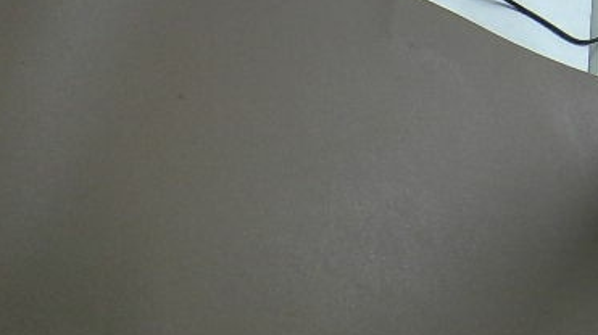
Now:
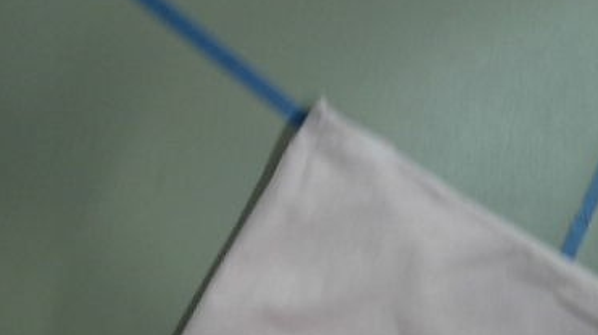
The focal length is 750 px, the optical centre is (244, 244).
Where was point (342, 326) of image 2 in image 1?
out of view
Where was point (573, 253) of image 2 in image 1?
out of view
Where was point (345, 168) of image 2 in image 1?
out of view
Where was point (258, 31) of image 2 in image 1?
out of view
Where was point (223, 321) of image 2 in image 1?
out of view
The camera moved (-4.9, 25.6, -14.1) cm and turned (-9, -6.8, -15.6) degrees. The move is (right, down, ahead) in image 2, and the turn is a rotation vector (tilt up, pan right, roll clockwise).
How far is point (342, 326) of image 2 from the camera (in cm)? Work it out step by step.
Same point in image 1: out of view, so can't triangulate
Depth: about 35.6 cm
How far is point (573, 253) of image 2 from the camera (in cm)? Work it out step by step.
Same point in image 1: out of view, so can't triangulate
Depth: about 40.2 cm
